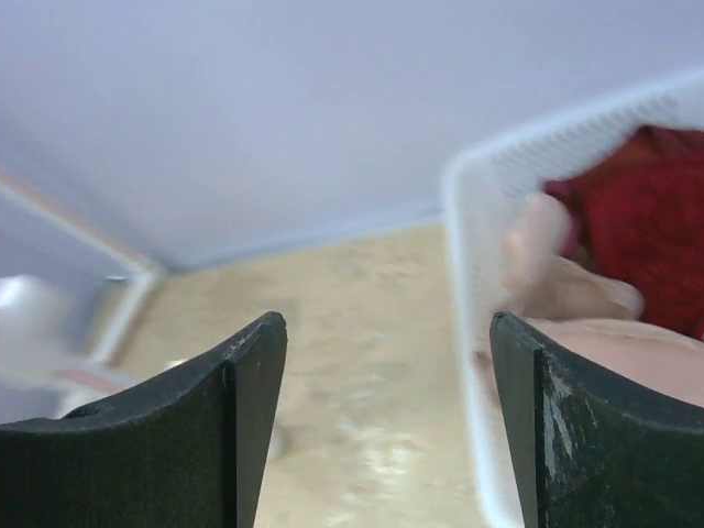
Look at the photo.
Input: Do you think pixel (125, 256) or pixel (484, 366) is closer to the camera? Answer in JSON.
Output: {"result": "pixel (484, 366)"}
Input: Find the distance between pixel (607, 68) and the camera. [centimetres] Answer in JSON.
Output: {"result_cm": 41.1}
Input: How far off is pixel (406, 326) from whoever took this picture, in centimetres? Answer in JSON.
Output: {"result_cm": 52.6}
Input: what is distance of pixel (96, 386) to the camera
[centimetres] Answer in JSON.
Output: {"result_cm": 35.6}
Input: Could you estimate how far pixel (241, 433) is from the camera, in centimetres? Answer in JSON.
Output: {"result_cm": 10.7}
Input: What's the range from the camera to pixel (623, 249), in centimetres? Answer in JSON.
Output: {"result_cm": 36.4}
Input: Distance from pixel (241, 433) to pixel (607, 68), in centimetres? Answer in JSON.
Output: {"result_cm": 45.0}
Input: Please give distance of pixel (96, 386) from pixel (623, 249). [centimetres] Answer in JSON.
Output: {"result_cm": 41.2}
